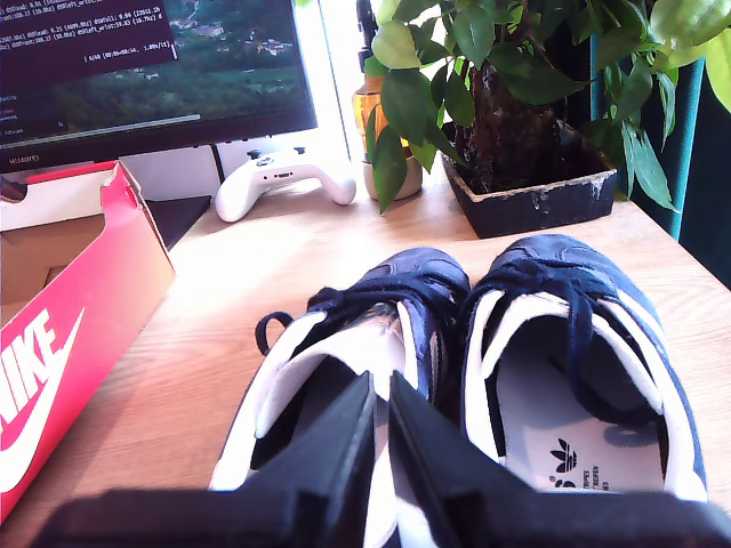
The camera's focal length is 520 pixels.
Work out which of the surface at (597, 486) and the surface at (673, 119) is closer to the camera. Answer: surface at (597, 486)
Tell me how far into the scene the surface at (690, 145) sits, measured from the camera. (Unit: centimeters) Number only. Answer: 50.8
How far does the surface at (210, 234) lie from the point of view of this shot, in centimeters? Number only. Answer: 55.6
